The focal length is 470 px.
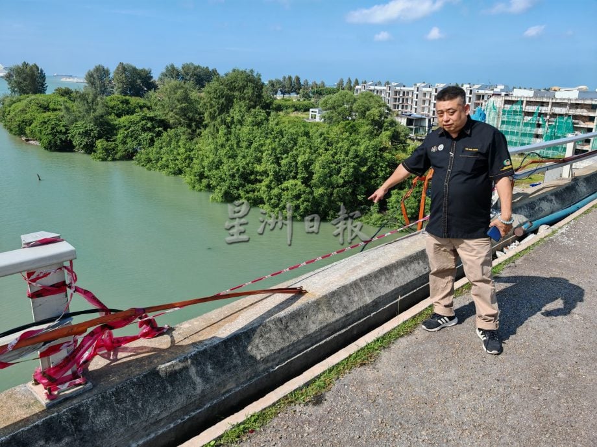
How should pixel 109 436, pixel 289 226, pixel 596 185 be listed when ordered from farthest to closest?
pixel 289 226 > pixel 596 185 > pixel 109 436

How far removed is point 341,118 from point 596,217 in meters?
39.2

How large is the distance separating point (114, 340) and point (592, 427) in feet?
9.09

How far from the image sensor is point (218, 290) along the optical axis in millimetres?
12508

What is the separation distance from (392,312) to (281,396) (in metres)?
1.42

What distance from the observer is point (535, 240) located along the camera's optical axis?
18.4 feet

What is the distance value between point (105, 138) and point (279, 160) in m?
18.2

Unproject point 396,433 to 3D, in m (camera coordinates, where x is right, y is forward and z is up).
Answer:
(0.54, 2.61, -1.15)

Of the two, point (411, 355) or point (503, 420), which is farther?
point (411, 355)

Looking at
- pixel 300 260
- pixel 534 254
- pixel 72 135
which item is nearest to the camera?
pixel 534 254

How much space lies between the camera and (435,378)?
3061 mm

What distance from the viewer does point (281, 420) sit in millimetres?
2684

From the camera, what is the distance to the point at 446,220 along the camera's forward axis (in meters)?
3.33

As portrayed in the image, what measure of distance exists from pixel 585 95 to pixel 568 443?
73.5 m

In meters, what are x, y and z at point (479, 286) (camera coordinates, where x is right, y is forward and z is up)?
(1.28, 3.35, -0.44)

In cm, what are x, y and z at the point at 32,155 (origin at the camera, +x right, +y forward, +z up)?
(-1767, 3145, 454)

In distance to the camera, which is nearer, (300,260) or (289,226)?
(300,260)

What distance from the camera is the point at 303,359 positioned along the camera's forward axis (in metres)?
3.25

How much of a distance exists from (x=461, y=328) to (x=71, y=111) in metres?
38.6

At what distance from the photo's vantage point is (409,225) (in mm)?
4859

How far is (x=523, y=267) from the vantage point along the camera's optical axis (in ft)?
15.8

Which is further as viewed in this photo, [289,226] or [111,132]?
[111,132]

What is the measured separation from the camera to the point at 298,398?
284 cm
